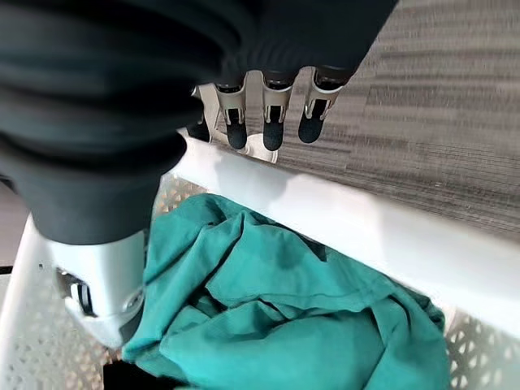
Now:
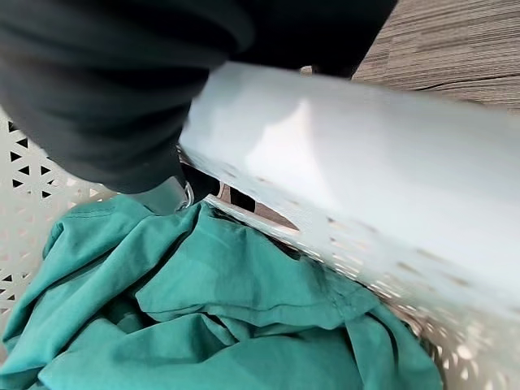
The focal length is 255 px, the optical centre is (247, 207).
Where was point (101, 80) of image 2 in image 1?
on the gripper
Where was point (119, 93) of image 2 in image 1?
on the gripper
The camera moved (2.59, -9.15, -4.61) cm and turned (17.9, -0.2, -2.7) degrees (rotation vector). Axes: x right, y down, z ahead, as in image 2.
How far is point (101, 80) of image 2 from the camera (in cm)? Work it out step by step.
In image 1: it moves with the camera, so can't triangulate
Estimated depth: about 4.3 cm
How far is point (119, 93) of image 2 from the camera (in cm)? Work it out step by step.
In image 1: it moves with the camera, so can't triangulate
Estimated depth: about 4.6 cm
